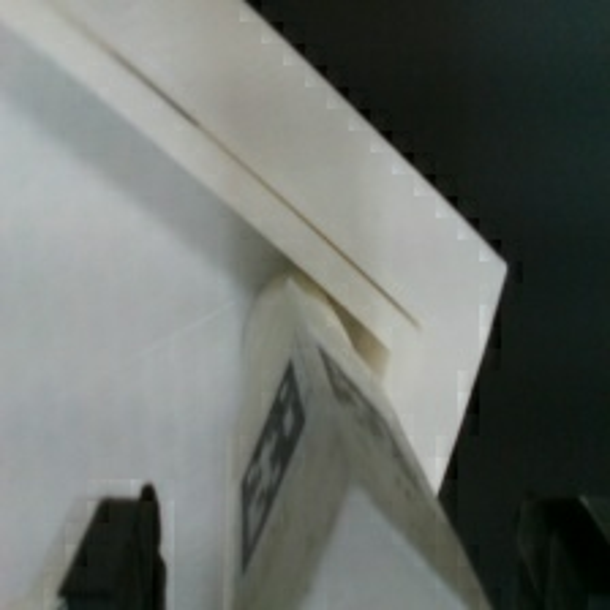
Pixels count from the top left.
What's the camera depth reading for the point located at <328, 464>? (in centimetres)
6.2cm

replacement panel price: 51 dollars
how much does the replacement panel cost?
51 dollars

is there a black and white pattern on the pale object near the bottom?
yes, on its sides

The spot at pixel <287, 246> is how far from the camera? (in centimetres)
11.5cm

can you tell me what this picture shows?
a blurry close-up of a pale, angular object with black and white markings against a white panel with a raised edge, with dark gripper tips at the bottom.

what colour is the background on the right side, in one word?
black

